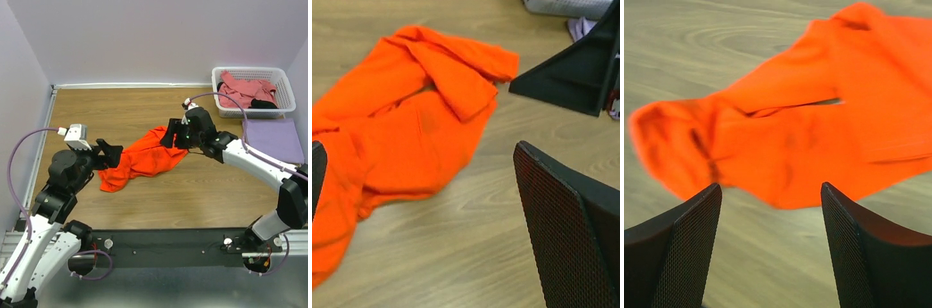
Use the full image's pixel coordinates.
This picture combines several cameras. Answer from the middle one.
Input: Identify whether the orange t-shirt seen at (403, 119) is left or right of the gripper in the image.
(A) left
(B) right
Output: A
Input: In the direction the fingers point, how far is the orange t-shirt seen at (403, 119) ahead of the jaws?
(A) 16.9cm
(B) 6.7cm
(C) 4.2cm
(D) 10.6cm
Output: A
